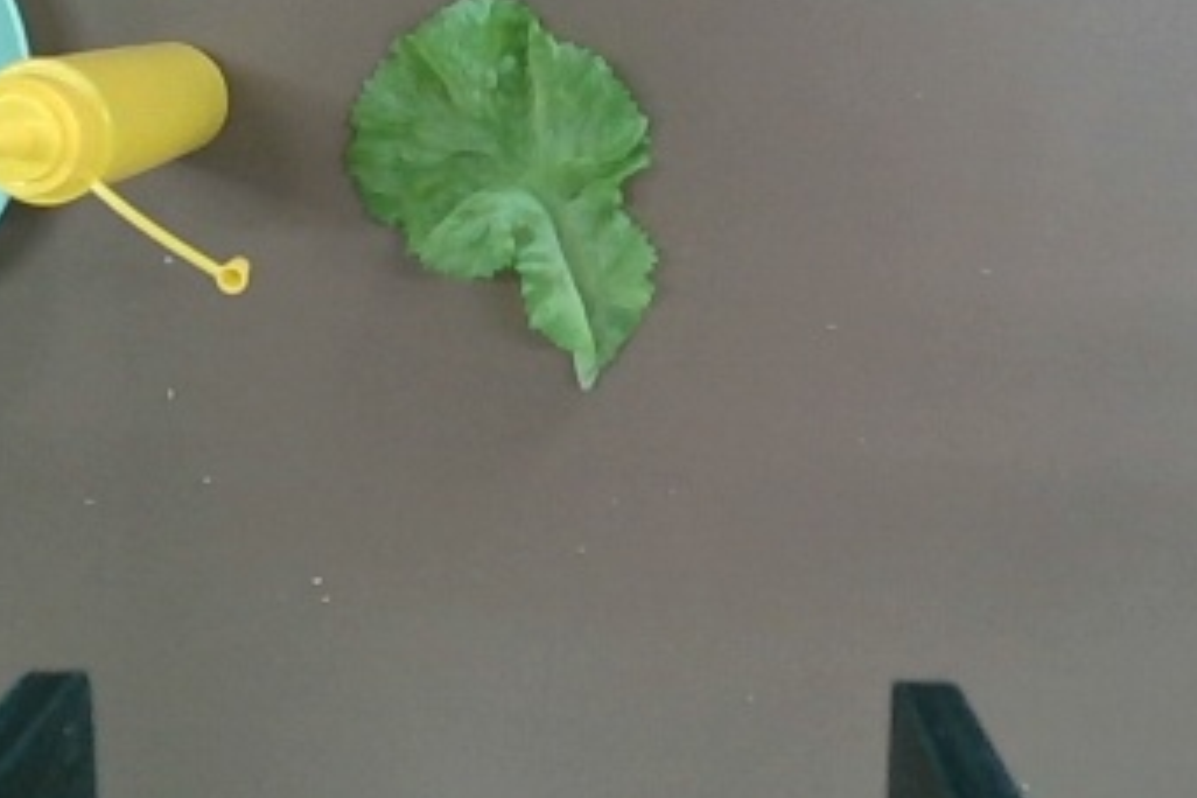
**Question:** If the robot turns its camera a little to the right, does the yellow squeeze bottle at (x=61, y=127) move toward the middle of the view?
**Answer:** No

**Question:** To push the yellow squeeze bottle at (x=61, y=127) away from the green lettuce leaf at (x=495, y=134), which side of the yellow squeeze bottle at (x=61, y=127) does my hand go on, right or left, from the camera's view?
**Answer:** Right

